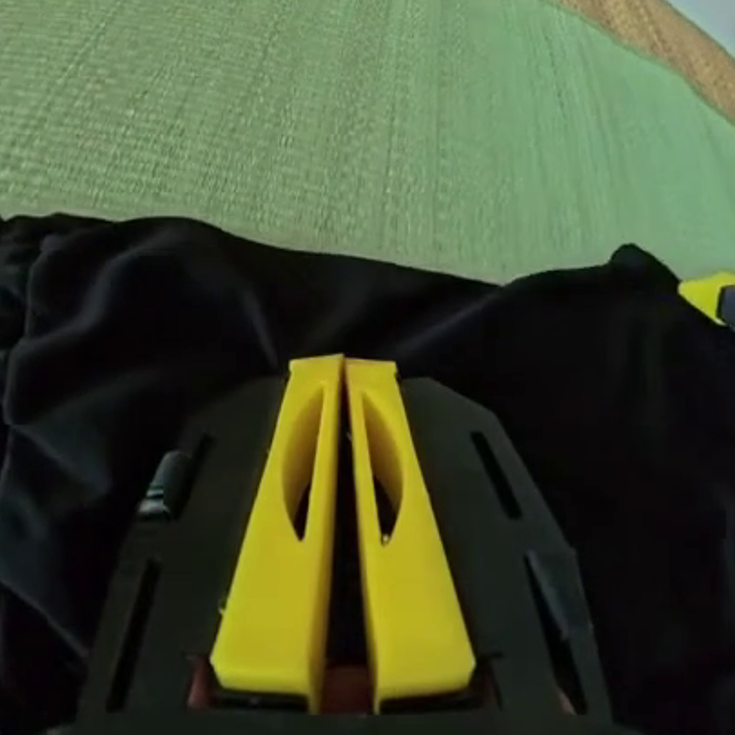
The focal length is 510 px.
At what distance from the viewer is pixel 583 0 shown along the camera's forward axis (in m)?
0.600

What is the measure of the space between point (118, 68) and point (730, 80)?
1025 millimetres

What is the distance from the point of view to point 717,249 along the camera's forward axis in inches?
18.89

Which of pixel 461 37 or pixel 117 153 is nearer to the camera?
pixel 117 153

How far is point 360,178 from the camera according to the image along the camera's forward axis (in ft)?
1.114

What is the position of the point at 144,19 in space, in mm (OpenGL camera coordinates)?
(-176, 282, -333)

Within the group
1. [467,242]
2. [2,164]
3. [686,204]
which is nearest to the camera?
[2,164]

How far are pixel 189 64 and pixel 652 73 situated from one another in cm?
60.5

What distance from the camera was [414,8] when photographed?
439 millimetres

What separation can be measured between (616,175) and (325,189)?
1.001 feet

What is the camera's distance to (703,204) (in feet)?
1.645

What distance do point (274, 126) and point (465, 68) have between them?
212mm

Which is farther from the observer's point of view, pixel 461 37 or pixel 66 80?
pixel 461 37

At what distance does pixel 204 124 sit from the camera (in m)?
0.315

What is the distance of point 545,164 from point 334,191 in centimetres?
20.6

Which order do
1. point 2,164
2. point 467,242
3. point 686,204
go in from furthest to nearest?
point 686,204 > point 467,242 > point 2,164

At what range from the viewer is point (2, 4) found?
0.963 feet

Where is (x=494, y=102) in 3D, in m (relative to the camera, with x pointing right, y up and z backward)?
(0.116, 0.239, -0.421)

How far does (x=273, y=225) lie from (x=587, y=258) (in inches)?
9.85

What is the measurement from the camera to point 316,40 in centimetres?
37.8

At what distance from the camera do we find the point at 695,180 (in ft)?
1.683

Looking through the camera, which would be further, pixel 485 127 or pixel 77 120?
pixel 485 127

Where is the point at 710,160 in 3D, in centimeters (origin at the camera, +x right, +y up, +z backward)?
(44.6, 27.0, -55.1)
